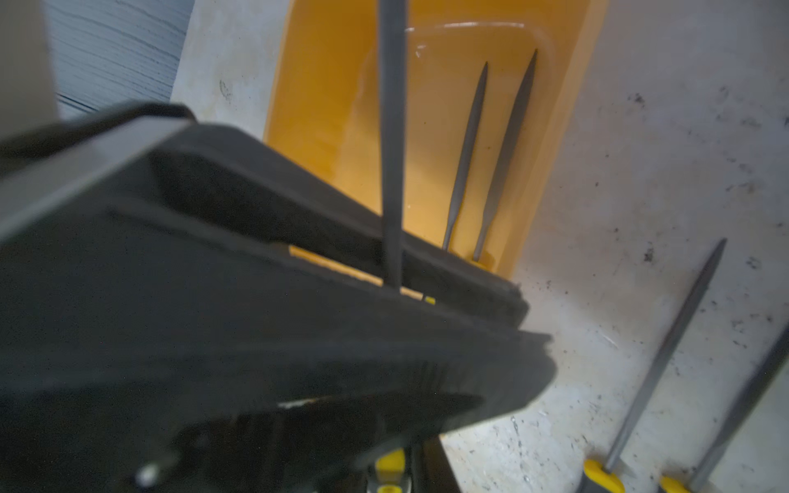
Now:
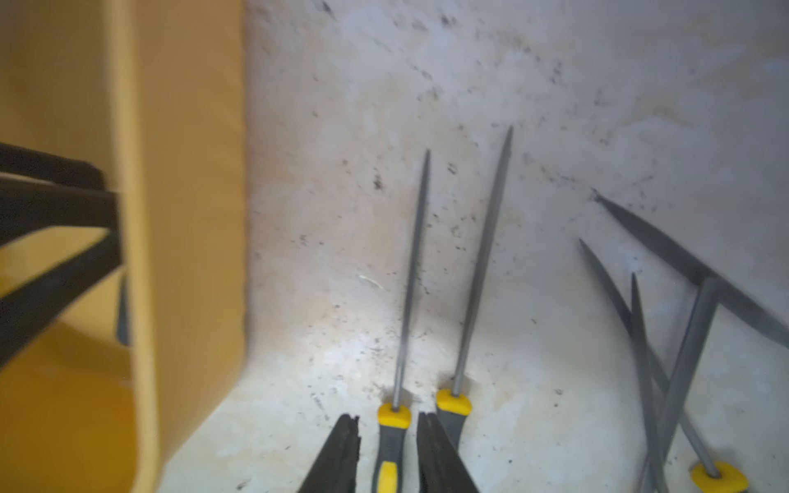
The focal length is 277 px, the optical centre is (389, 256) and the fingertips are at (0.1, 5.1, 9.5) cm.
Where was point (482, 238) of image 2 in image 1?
[776, 342]
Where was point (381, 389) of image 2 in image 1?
[588, 444]
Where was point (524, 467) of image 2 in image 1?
out of view
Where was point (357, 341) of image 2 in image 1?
[576, 390]
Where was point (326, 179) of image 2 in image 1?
[590, 240]
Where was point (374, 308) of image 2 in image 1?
[606, 367]
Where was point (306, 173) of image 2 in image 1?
[570, 231]
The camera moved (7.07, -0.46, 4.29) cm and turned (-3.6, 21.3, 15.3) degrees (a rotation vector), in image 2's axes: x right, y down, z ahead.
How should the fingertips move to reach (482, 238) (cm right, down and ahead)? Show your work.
Match in image 1: (776, 342)
Lens distortion: small
Corrected for the turn = (776, 342) rotated by (3.6, -21.3, -15.3) degrees = (572, 239)
Shift in x = 572 - 482 = 90 px
Pixels from centre = 572 - 389 = 183 px
Depth = (focal length * move right - pixels from centre * move ahead) / shift = (277 * 7.07 - 183 * 4.29) / 90 = (1958.39 - 785.07) / 90 = 1173.32 / 90 = 13.0 cm
Right of the camera = (x - centre x) * depth / focal length = (482 - 389) * 13.0 / 277 = 4.4 cm
Down from the camera = (y - centre y) * depth / focal length = (238 - 256) * 13.0 / 277 = -0.8 cm
From the fingertips = (right, down, depth) - fingertips = (4.4, -0.8, 13.0) - (0.1, 5.1, 9.5) = (4.3, -5.9, 3.5) cm
Between the fingers? no
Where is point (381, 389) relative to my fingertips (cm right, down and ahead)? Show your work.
Match in image 1: (588, 444)
Lens distortion: small
Corrected for the turn = (588, 444) rotated by (3.6, -21.3, -15.3) degrees = (487, 355)
Shift in x = 487 - 381 = 106 px
Pixels from centre = 487 - 389 = 98 px
Depth = (focal length * move right - pixels from centre * move ahead) / shift = (277 * 7.07 - 98 * 4.29) / 106 = (1958.39 - 420.42) / 106 = 1537.97 / 106 = 14.5 cm
Right of the camera ~ -0.4 cm
Down from the camera ~ 6.5 cm
From the fingertips = (right, down, depth) - fingertips = (-0.4, 6.5, 14.5) - (0.1, 5.1, 9.5) = (-0.5, 1.4, 5.0) cm
Between the fingers? no
